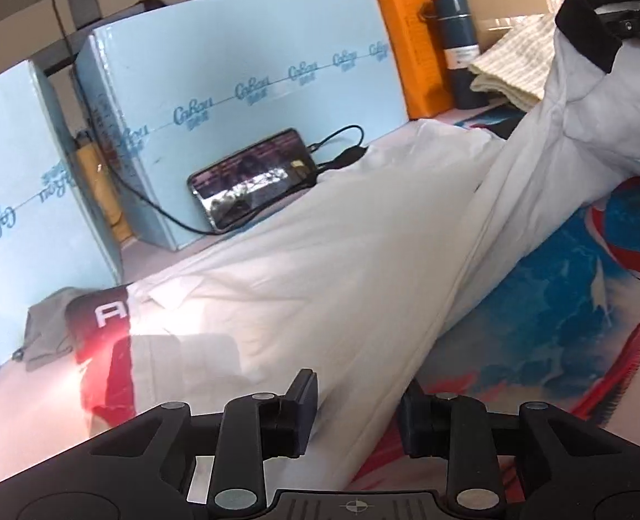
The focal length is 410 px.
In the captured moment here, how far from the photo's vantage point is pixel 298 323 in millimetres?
239

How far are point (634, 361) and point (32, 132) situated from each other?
0.50m

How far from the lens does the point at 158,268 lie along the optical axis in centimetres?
43.3

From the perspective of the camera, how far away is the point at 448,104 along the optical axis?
0.71 m

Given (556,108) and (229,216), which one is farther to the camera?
(229,216)

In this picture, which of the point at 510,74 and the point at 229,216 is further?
the point at 510,74

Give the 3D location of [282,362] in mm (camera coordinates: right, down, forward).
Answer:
(-20, 53, 213)

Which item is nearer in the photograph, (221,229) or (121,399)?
(121,399)

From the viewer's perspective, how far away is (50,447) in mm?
213

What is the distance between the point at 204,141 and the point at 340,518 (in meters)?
0.46

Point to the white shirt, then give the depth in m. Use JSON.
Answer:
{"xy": [334, 261], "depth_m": 0.295}

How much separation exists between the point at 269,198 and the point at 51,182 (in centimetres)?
25.3

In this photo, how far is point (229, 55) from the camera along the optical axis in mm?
453

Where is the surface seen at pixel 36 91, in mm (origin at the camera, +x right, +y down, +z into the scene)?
(-289, -170, 319)

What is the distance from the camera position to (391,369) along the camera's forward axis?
0.16 m

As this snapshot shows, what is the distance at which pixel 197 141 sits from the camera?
0.45 meters

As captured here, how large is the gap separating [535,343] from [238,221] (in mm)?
364

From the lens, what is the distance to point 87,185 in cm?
46.7
